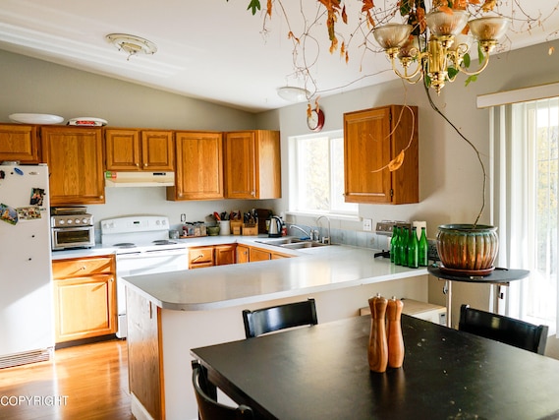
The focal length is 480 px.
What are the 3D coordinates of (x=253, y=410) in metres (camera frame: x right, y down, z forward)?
(-0.07, 0.57, 1.38)

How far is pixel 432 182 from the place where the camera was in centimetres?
367

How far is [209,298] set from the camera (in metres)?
2.54

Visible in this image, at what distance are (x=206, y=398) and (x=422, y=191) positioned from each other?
285 centimetres

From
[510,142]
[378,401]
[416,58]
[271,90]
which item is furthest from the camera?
[271,90]

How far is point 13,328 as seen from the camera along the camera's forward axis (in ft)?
13.2

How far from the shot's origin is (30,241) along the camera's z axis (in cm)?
406

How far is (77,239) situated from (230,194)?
168 centimetres

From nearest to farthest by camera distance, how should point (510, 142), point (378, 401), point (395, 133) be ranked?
point (378, 401), point (510, 142), point (395, 133)

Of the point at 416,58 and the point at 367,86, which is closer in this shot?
the point at 416,58

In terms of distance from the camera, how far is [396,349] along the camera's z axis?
1.58 metres

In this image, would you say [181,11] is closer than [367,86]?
Yes

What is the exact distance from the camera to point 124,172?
4.89 metres

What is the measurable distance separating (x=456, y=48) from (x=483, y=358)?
105 centimetres

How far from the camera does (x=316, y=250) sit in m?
4.30

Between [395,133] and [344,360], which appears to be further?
[395,133]

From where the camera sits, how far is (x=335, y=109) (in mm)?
4583

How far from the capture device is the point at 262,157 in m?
5.31

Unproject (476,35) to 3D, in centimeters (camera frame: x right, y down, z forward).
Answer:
(60, -53, 147)

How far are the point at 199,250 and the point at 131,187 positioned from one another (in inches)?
40.1

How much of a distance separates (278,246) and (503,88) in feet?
7.75

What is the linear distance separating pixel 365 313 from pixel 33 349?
2.86m

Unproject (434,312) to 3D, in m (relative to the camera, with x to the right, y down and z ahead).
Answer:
(1.05, 0.69, 3.29)
